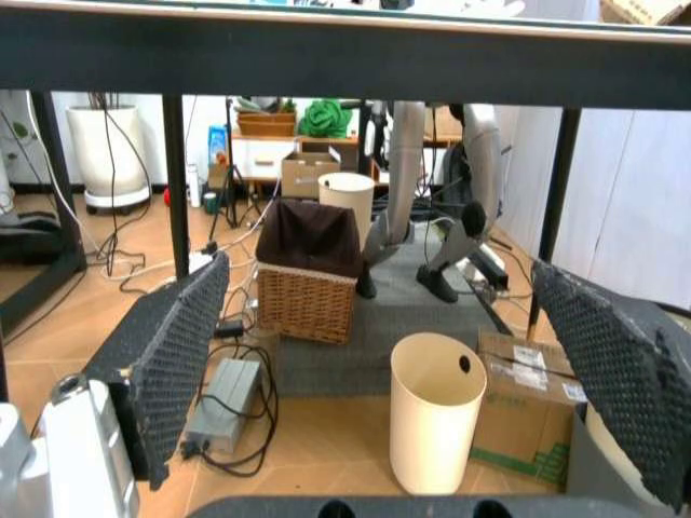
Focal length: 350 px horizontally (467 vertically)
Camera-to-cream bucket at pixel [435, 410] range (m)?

0.74

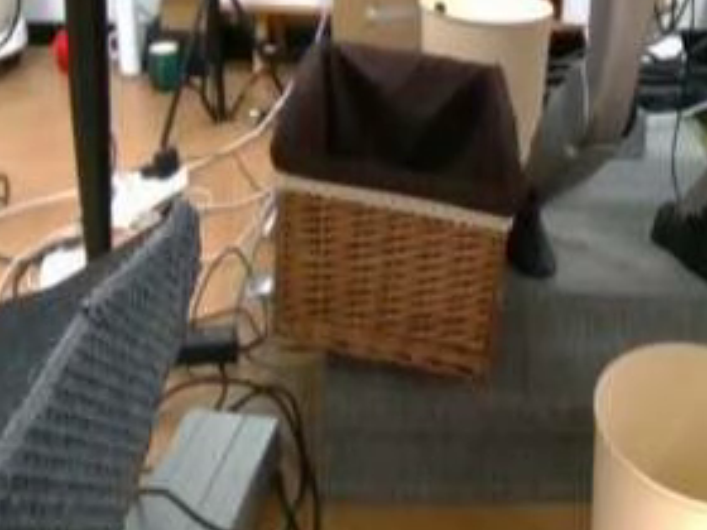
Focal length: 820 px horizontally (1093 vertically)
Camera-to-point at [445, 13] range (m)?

1.43

